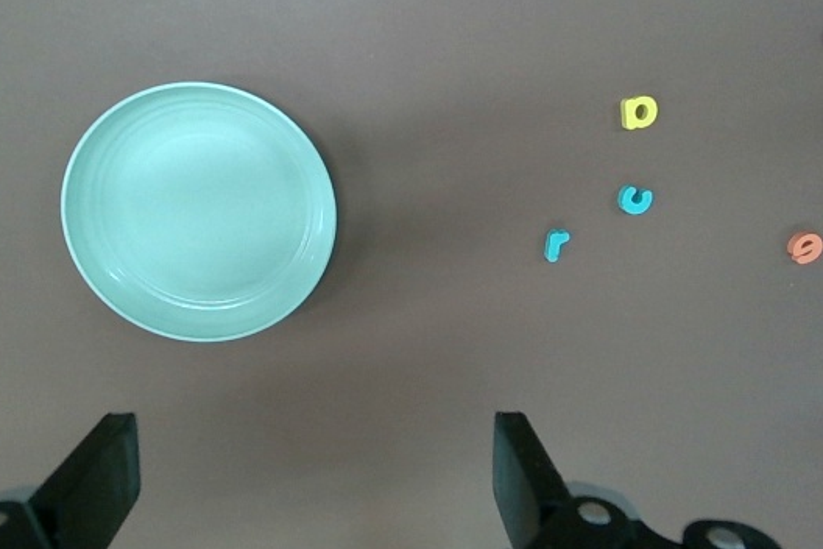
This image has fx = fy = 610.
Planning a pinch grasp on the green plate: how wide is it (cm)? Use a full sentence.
Measured across, the green plate comes to 19.7 cm.

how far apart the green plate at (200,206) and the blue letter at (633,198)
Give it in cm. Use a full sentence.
The estimated distance from the blue letter at (633,198) to the green plate at (200,206) is 34.1 cm.

